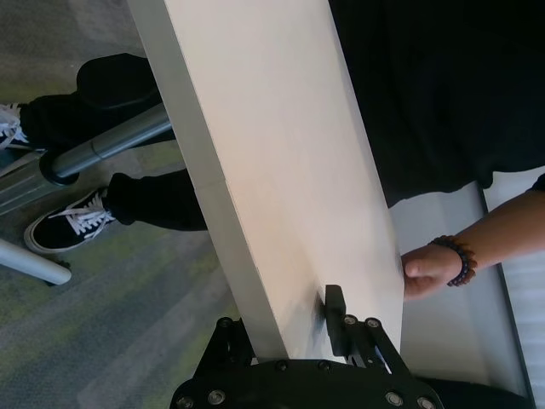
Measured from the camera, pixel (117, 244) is 97.9cm away.
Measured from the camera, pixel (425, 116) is 46.2cm away.
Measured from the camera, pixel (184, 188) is 73.8cm away.
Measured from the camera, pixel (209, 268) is 131.2cm away.
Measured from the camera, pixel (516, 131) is 42.4cm away.
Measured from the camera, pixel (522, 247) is 45.7cm away.
